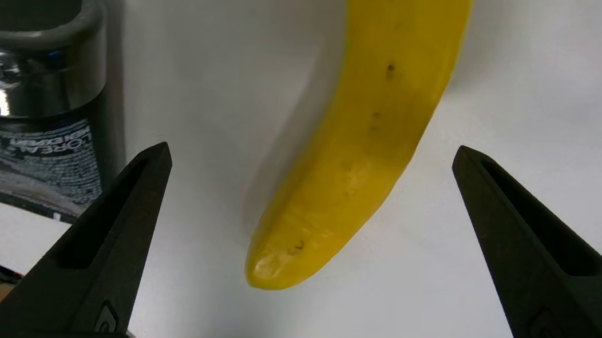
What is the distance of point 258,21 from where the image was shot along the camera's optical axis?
0.440 feet

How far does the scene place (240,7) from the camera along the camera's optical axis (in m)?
0.131

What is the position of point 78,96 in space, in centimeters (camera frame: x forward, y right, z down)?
(11.6, -7.2, -2.3)

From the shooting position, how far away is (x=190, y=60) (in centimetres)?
14.3

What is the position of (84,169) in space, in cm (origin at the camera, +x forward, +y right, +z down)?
(13.8, -8.3, 0.0)

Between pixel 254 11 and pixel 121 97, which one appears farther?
pixel 121 97

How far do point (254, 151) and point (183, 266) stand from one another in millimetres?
96

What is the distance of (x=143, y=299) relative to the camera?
9.38 inches

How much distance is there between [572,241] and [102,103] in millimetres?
144

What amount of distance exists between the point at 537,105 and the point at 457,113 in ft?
0.100

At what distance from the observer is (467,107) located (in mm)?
153

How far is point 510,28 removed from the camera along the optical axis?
0.445 ft

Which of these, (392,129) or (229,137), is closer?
(392,129)

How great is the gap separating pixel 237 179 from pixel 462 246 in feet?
0.403

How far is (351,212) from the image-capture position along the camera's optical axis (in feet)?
0.445

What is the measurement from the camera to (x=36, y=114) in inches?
4.29

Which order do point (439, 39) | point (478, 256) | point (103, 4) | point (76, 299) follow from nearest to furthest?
1. point (76, 299)
2. point (439, 39)
3. point (103, 4)
4. point (478, 256)

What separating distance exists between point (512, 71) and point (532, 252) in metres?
0.089

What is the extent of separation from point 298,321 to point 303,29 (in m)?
0.187

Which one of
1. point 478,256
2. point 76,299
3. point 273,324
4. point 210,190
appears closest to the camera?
point 76,299

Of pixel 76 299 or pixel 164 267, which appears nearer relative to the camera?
pixel 76 299

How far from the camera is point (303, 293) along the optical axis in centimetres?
22.6

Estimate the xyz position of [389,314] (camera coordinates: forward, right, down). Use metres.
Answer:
(0.236, 0.056, 0.092)
